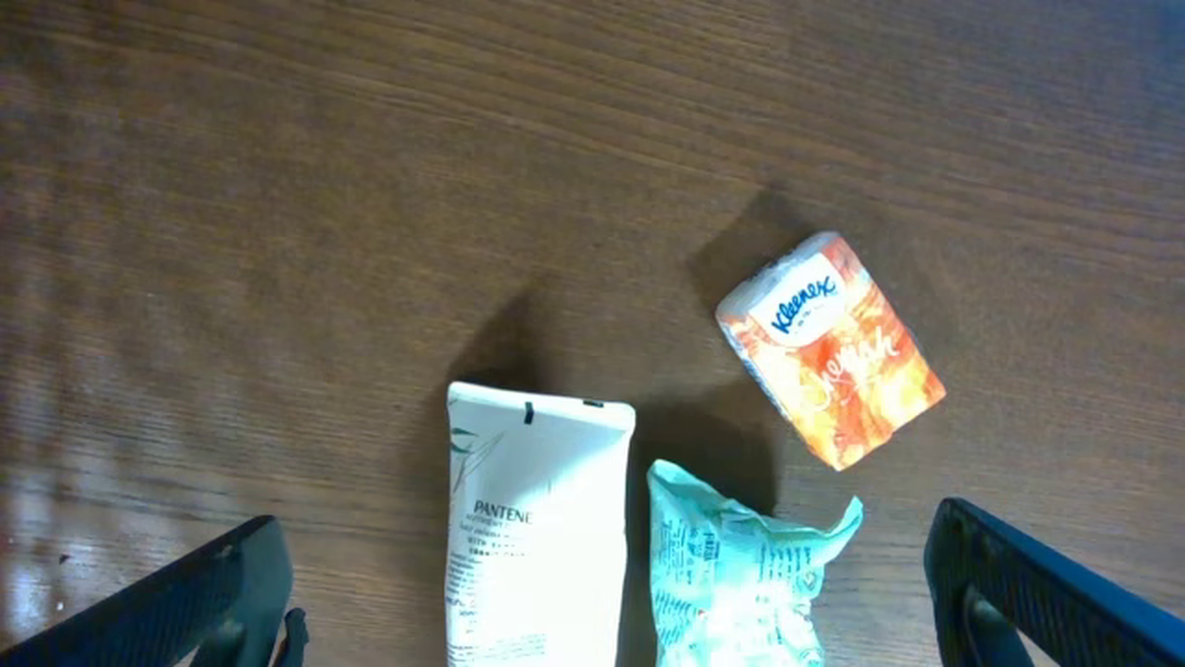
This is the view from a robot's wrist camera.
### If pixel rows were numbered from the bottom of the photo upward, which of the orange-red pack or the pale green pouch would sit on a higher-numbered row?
the orange-red pack

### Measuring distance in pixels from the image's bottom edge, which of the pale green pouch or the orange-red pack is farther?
the orange-red pack

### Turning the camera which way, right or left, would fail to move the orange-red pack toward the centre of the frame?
left

